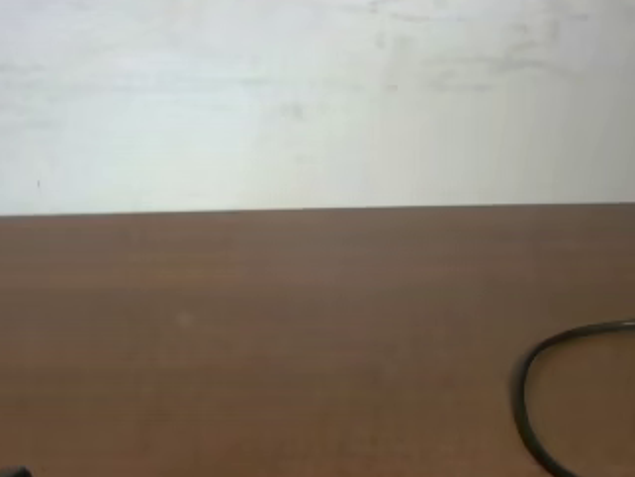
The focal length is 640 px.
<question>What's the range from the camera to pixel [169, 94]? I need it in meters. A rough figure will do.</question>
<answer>0.61 meters</answer>
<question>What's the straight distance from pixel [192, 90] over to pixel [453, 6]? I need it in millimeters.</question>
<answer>242 millimeters</answer>
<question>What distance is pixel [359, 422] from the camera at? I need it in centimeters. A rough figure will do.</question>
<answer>36 centimeters</answer>
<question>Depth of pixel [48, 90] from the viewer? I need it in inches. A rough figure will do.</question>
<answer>24 inches</answer>
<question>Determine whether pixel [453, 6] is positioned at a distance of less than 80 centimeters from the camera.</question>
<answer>yes</answer>
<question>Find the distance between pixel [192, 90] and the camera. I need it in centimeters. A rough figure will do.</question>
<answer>60 centimeters</answer>
